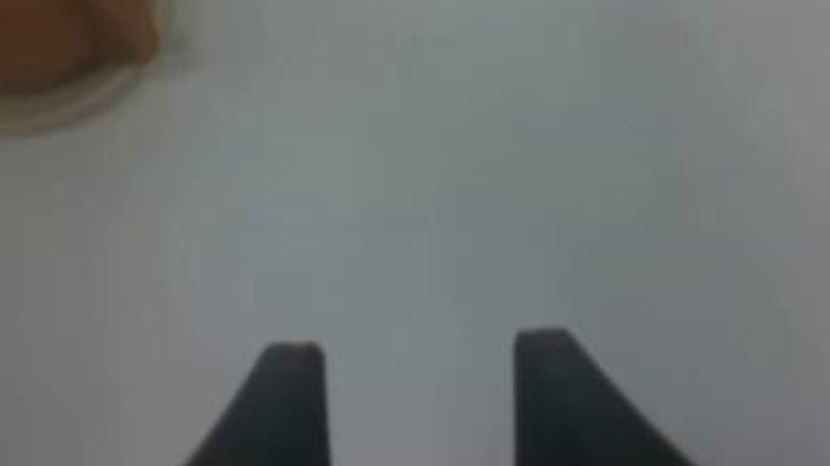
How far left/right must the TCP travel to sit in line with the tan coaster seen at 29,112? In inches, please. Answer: 5.0 inches to the left.
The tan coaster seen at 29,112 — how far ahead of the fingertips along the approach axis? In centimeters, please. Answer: 29.8 centimeters.
